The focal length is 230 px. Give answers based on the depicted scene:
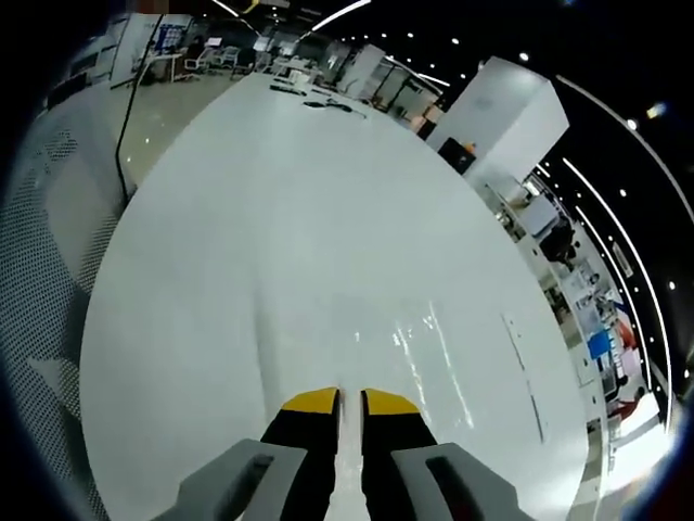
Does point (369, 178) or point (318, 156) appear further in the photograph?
point (369, 178)

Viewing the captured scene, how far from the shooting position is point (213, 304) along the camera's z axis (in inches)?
6.14

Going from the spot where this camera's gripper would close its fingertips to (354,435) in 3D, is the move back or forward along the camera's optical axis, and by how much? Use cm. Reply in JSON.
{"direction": "forward", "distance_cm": 1.9}

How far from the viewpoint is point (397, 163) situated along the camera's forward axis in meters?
0.578

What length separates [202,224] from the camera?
18.9 centimetres

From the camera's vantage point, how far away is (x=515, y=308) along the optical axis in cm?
42.7

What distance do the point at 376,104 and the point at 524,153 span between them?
4360 millimetres

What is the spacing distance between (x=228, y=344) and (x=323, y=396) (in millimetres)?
92

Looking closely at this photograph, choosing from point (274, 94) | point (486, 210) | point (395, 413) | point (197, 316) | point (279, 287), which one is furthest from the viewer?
point (486, 210)

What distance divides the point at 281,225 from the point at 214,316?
12.6cm

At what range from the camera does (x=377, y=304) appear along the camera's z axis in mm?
235

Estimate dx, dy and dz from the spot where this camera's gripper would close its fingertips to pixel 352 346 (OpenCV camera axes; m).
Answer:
(-0.007, 0.002, 0.066)

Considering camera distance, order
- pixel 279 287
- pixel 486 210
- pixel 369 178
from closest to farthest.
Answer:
pixel 279 287 < pixel 369 178 < pixel 486 210

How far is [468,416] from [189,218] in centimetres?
36.9

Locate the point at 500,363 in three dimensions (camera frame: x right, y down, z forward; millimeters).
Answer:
(238, 130, 285)

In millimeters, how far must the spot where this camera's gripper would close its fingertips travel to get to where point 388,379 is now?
75

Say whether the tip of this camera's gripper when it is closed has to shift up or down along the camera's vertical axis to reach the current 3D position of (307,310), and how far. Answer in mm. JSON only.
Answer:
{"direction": "up", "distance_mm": 29}

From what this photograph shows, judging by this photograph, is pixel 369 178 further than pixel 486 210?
No

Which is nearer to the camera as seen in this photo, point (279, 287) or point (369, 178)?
point (279, 287)

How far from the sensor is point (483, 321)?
320 millimetres

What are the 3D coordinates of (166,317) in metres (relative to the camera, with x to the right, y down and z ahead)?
(-0.135, 0.028, 0.130)

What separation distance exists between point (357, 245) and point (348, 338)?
12.1 cm

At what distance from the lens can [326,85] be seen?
152.24 inches

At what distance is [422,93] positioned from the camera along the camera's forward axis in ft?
14.051

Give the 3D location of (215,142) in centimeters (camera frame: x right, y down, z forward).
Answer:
(-21.3, -22.1, 27.4)

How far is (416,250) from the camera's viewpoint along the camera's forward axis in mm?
337

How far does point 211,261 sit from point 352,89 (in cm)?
639.2
